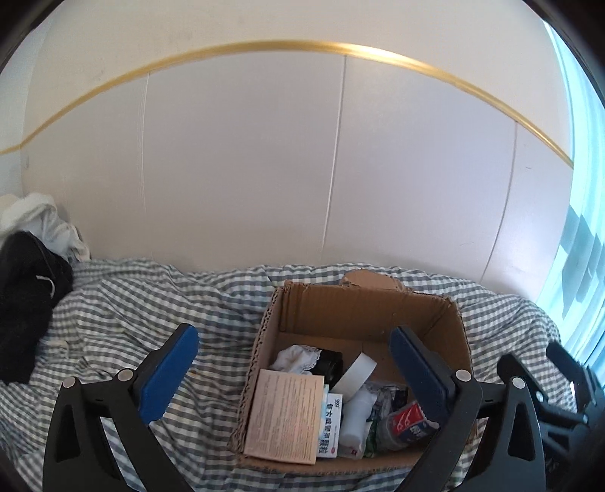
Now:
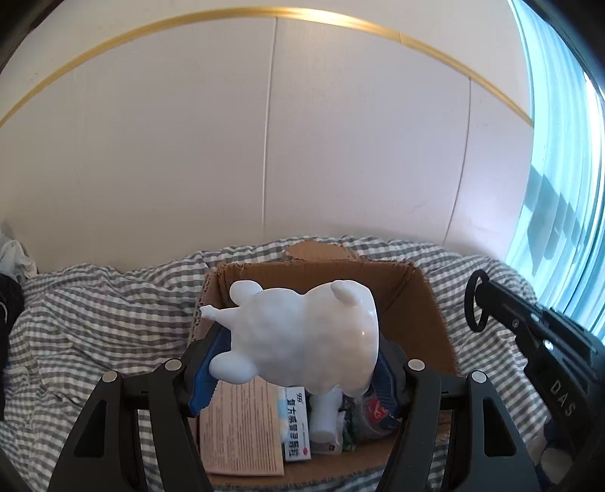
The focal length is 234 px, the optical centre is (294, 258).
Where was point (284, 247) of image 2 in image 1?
[340, 272]
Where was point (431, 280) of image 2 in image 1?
[464, 315]
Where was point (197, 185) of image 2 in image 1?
[266, 205]
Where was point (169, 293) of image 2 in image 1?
[231, 299]
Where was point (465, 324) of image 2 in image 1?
[489, 358]
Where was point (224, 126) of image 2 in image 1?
[296, 155]
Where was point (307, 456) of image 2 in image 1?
[333, 455]
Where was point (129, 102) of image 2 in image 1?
[204, 119]
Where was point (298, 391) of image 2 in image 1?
[336, 398]
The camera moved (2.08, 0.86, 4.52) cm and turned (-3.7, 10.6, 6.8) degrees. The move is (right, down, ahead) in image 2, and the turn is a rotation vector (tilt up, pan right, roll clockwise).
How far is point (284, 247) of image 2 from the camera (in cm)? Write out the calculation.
Match in image 1: (340, 272)
Lens distortion: small
Without the rotation = (340, 272) rotated by (3.7, -10.6, -6.8) degrees = (297, 254)
Disparity in x = 297 - 284 = 13 px
Pixels from centre = 297 - 294 = 3 px
Depth = (focal length · move right - pixels from centre · move ahead) / disparity = (234 · 2.08 - 3 · 4.52) / 13 = (486.72 - 13.56) / 13 = 473.16 / 13 = 36.4 cm
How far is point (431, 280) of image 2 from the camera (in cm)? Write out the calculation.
Match in image 1: (464, 315)
Lens distortion: too large to triangulate
Depth ≈ 35.4 cm
